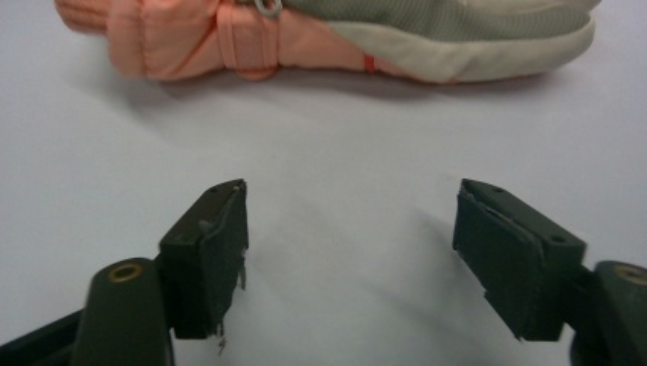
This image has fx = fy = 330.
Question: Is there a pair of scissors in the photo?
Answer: No, there is not.

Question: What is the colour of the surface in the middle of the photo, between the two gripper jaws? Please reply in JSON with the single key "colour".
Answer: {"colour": "white"}

Question: Of the two, the surface at (64,305) and the grey-palmed glove @ (426,29), which one is farther back? Reply in plain English.
Answer: Farther: the grey-palmed glove @ (426,29)

Question: How far does the camera sit from the surface at (159,197)? Reply in plain English.
Answer: 122 mm from the camera.

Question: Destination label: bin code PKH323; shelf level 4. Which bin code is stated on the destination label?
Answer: The stated bin code is PKH323.

Question: Quick one: depth of the surface at (269,301)? Reply in plain English.
Answer: 103 mm.

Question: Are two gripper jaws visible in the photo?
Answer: Yes, two are visible.

